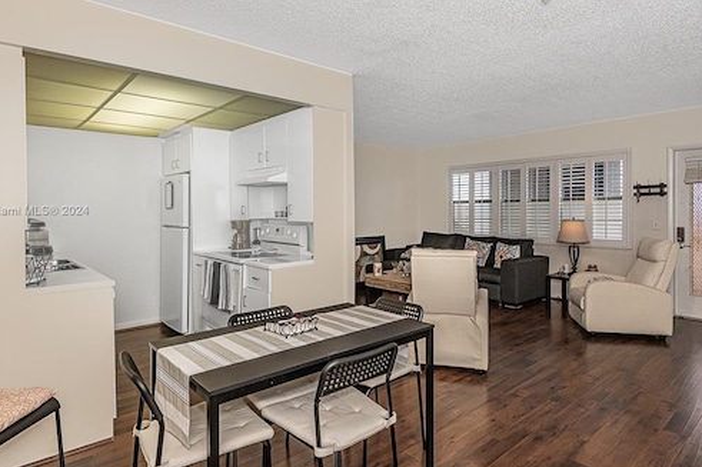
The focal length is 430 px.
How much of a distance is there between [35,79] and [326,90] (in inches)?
86.9

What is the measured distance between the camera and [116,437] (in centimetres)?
272

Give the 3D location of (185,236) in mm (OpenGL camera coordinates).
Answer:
(-1869, -20, -4894)

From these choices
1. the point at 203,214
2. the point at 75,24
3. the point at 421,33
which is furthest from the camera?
the point at 203,214

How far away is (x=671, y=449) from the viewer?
96.3 inches

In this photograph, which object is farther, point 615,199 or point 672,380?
point 615,199

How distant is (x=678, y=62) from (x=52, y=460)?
5215 millimetres

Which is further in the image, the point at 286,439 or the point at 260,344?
the point at 286,439

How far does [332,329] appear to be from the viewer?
225 cm

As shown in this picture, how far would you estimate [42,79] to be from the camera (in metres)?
3.22

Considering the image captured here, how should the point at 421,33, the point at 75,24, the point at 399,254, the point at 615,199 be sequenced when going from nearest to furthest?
the point at 75,24 → the point at 421,33 → the point at 615,199 → the point at 399,254

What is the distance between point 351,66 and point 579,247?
4528mm

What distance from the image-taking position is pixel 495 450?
248 cm

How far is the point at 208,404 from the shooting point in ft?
5.01

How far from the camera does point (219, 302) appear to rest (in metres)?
4.26

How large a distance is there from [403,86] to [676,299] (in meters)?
4.38

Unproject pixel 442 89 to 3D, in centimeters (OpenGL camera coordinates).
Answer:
(94, 148, -427)

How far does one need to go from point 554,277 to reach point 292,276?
156 inches

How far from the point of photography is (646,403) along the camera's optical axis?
3014 millimetres

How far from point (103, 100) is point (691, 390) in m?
5.33

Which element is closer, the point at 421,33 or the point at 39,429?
the point at 39,429

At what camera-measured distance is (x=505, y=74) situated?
150 inches

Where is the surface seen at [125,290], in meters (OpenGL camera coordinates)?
(-2.75, -0.68, -5.34)
